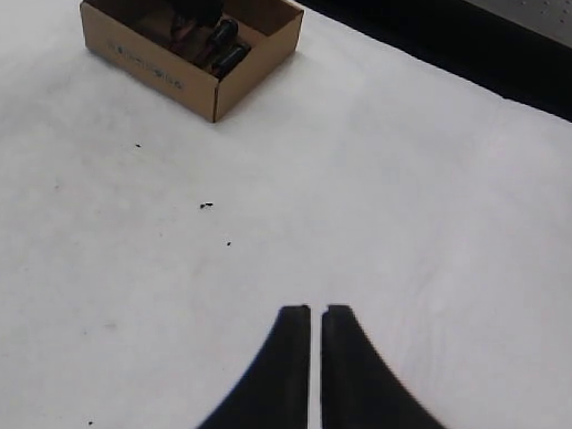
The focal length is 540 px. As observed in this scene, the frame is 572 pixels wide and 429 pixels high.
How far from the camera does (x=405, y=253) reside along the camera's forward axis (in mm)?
449

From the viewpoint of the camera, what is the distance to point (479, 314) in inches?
16.97

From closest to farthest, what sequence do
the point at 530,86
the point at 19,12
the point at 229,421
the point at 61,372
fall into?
the point at 229,421
the point at 61,372
the point at 19,12
the point at 530,86

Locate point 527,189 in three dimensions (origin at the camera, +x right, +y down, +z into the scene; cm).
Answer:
(23.2, -2.4, 51.1)

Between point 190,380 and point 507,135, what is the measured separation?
39.0 centimetres

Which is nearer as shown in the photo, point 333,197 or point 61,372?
point 61,372

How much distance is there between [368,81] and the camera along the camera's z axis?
0.555 m

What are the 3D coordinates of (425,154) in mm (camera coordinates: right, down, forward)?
(134, -58, 514)

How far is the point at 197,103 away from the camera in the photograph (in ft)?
1.575

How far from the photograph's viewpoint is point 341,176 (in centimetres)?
48.1

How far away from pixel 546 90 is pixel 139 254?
0.490 metres

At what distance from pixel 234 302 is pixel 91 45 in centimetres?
28.2

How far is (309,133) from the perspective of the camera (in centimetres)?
50.1

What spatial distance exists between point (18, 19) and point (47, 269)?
0.872 ft

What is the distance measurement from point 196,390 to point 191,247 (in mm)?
105

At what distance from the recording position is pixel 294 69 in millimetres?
544

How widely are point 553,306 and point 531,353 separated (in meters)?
0.051

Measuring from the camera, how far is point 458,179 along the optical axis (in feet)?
1.649

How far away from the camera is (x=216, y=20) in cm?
50.4

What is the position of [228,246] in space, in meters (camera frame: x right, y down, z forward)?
(-0.044, 0.024, 0.426)

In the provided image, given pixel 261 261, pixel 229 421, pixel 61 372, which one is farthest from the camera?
pixel 261 261

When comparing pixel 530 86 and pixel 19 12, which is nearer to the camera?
pixel 19 12

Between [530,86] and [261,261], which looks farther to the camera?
[530,86]
